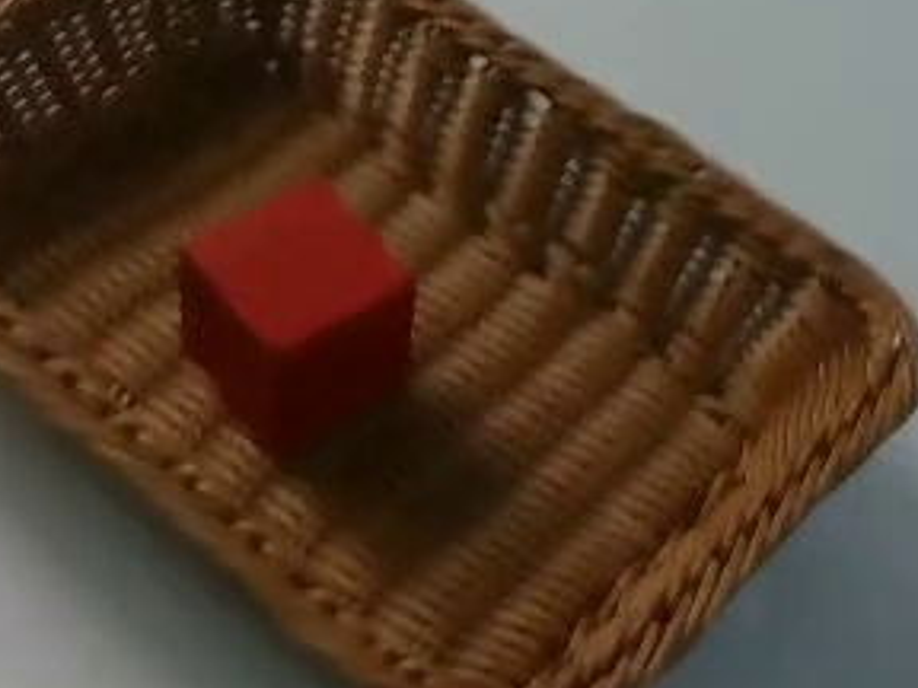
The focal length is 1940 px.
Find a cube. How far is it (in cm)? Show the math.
Location: (298, 313)
Edge pixels: (241, 214), (356, 416)
Size in pixels = √((356 − 241)² + (416 − 214)²) = 232 px
Physical size ≈ 6.8 cm
Depth = focal length × physical size ÷ size in pixels = 1940 × 6.8 ÷ 232 = 56.9 cm
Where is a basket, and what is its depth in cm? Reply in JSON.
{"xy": [865, 355], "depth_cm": 51.9}
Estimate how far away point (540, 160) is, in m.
0.596
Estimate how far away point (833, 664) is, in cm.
53.9
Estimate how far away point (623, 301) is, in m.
0.597
